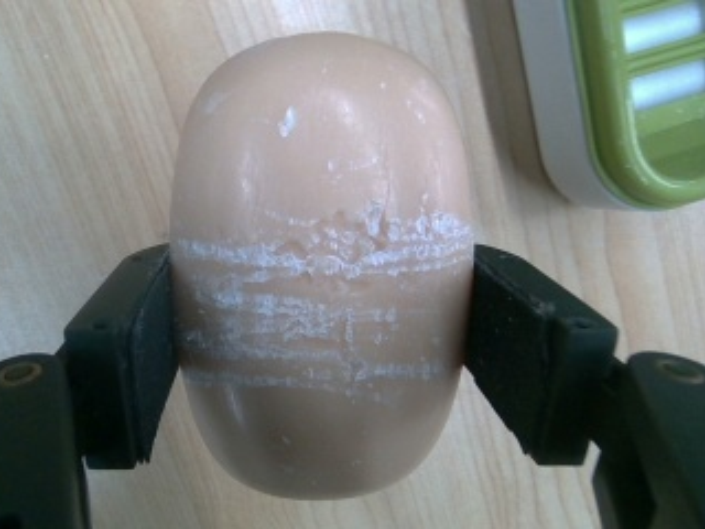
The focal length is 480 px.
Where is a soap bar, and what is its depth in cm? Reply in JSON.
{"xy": [320, 214], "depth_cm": 7.2}
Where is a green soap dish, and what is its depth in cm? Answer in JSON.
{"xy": [644, 93], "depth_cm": 14.4}
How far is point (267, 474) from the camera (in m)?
0.082
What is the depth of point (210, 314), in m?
0.079
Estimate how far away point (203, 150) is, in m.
0.076
